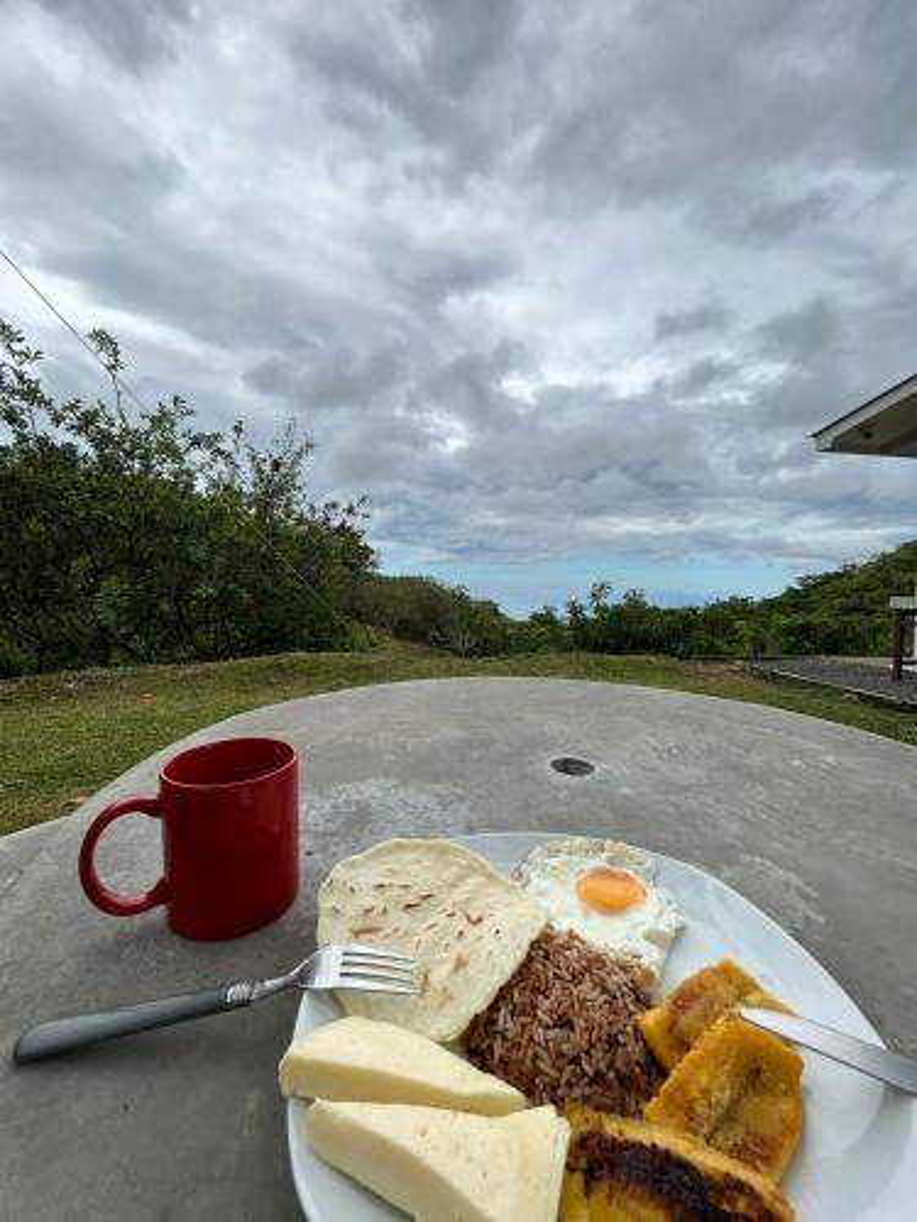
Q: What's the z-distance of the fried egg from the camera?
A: 39.1 cm
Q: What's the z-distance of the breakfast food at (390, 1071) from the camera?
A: 26.8 cm
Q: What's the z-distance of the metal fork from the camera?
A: 30.7 cm
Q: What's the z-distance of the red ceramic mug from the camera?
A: 35.7 cm
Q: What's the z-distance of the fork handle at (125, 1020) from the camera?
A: 30.2 cm
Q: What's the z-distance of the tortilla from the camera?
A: 35.1 cm
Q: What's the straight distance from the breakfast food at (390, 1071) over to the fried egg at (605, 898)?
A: 16.0 cm
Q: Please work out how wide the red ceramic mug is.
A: 8.5 cm
